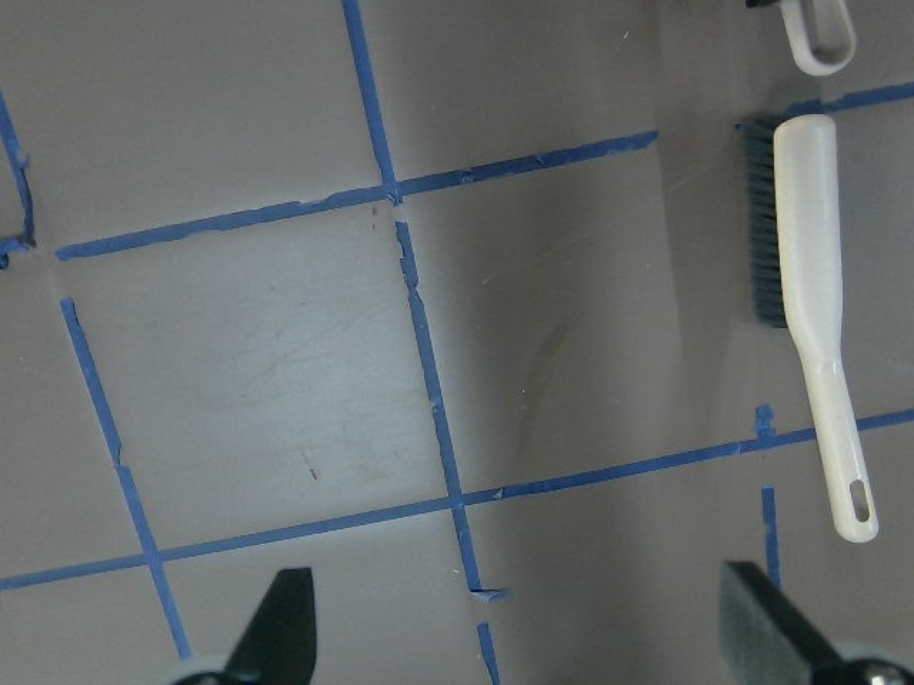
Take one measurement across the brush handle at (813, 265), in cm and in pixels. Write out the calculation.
Real size ≈ 27.7 cm
Endpoints: (798, 118), (843, 535)
Apparent size = √((843 - 798)² + (535 - 118)²) = 419 px
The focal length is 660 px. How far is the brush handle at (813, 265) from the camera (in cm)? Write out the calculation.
Distance from the camera = focal length × real size / apparent size = 660 × 27.7 / 419 = 43.6 cm
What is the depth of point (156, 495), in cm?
50.6
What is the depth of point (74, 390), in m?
0.483
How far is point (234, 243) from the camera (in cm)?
46.0
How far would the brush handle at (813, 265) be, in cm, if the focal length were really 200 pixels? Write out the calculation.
Distance from the camera = focal length × real size / apparent size = 200 × 27.7 / 419 = 13.2 cm
